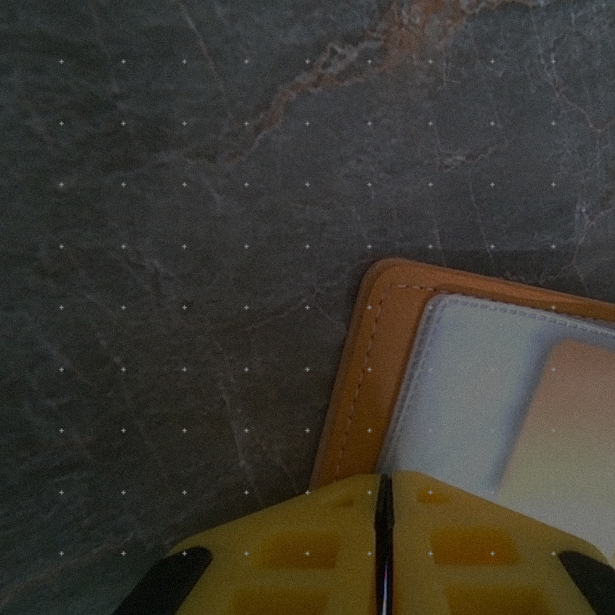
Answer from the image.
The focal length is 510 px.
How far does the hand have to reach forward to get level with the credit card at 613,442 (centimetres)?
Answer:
~0.9 cm
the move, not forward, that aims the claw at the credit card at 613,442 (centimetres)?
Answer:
right: 4.6 cm, up: 0.5 cm
